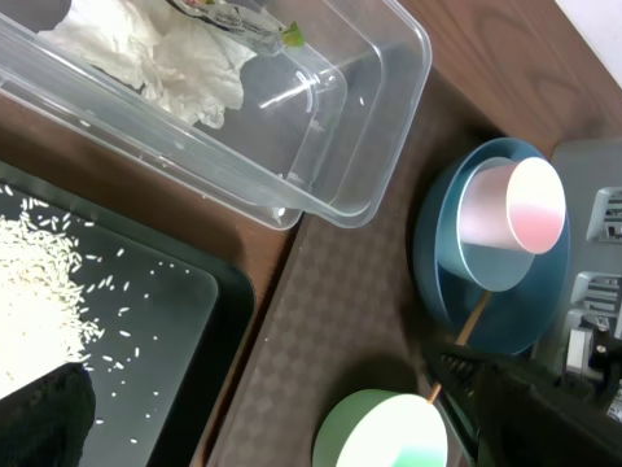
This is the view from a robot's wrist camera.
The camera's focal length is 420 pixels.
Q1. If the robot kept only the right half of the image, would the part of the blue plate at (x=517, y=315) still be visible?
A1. Yes

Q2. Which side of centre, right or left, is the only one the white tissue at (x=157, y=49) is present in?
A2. Left

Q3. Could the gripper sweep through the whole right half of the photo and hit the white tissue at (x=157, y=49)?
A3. No

